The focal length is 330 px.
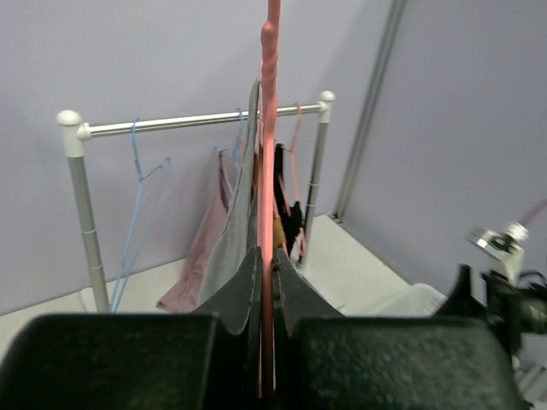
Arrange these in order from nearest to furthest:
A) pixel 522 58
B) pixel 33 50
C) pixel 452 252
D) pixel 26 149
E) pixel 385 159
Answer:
1. pixel 33 50
2. pixel 26 149
3. pixel 522 58
4. pixel 452 252
5. pixel 385 159

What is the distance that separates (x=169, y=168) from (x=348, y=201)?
70.6cm

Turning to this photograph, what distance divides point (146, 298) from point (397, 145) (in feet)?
2.77

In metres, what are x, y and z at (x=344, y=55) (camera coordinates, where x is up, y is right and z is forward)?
(0.424, 0.194, 0.916)

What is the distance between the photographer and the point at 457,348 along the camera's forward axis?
0.03m

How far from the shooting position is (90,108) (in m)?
0.63

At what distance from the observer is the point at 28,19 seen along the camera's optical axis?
51.2 cm

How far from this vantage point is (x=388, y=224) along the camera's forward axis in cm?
113.4

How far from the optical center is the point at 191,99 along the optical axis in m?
0.73

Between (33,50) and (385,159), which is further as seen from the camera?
(385,159)

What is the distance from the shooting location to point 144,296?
2.803ft

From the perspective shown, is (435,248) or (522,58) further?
(435,248)

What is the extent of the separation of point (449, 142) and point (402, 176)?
0.600 feet

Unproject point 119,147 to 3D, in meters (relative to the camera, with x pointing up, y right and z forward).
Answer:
(0.130, -0.332, 0.708)

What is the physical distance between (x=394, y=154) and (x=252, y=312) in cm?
105.7

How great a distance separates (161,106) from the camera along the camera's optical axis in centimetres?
70.6

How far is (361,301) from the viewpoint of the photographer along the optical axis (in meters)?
0.93
